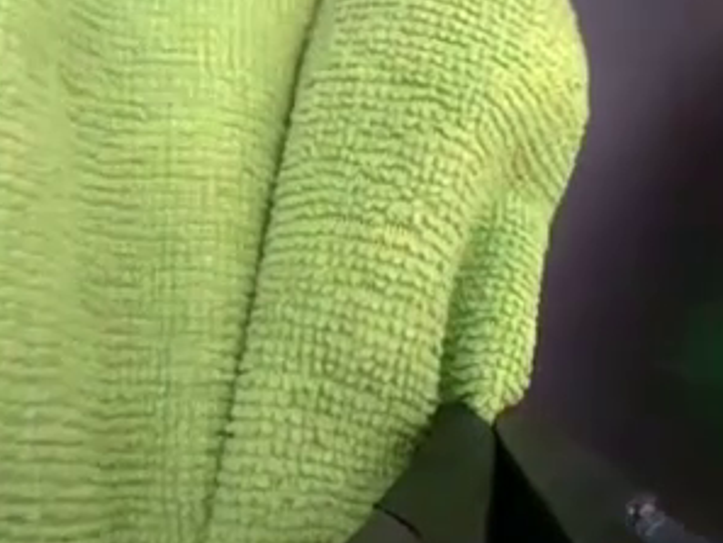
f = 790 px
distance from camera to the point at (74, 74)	10 cm
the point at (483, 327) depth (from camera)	10 cm
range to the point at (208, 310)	10 cm
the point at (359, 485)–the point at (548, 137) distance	5 cm
